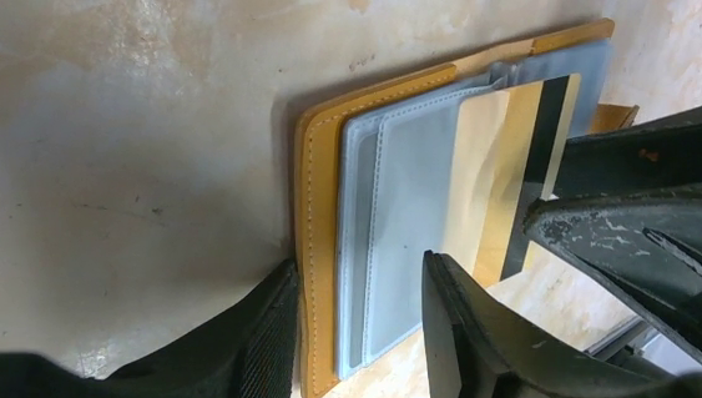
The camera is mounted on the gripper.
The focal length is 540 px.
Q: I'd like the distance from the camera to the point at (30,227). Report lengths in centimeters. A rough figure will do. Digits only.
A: 10
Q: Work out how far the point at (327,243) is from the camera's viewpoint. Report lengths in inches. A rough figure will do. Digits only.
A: 6
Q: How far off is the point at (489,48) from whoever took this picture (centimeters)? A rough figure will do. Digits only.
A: 17
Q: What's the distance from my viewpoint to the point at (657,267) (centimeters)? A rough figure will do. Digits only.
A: 17
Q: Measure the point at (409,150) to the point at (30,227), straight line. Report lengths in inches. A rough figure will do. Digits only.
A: 4
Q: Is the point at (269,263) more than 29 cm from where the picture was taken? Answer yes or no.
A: no
